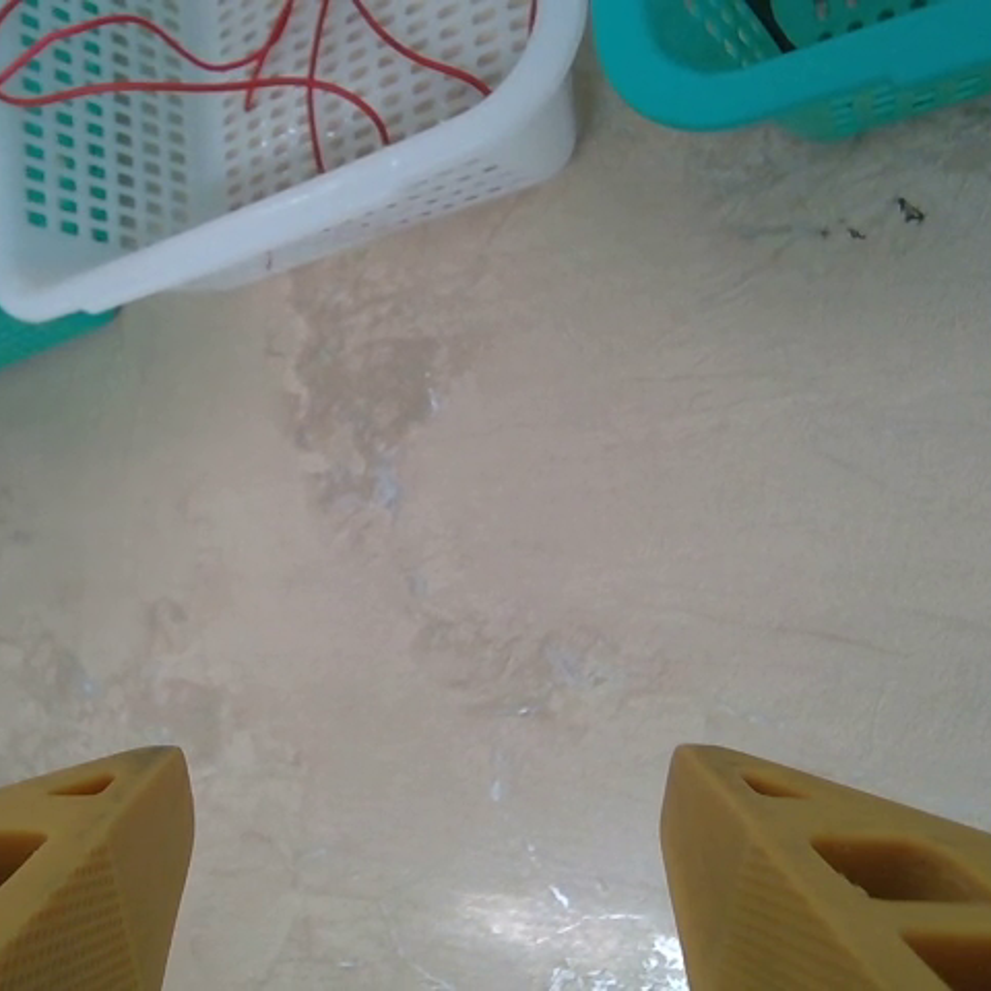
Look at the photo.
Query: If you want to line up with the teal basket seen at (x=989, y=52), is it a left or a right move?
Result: right
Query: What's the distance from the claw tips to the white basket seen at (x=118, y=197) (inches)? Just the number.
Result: 14.2
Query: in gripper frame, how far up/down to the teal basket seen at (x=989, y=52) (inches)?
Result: 3.1 up
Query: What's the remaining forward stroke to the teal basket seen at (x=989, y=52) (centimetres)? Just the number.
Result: 12.0
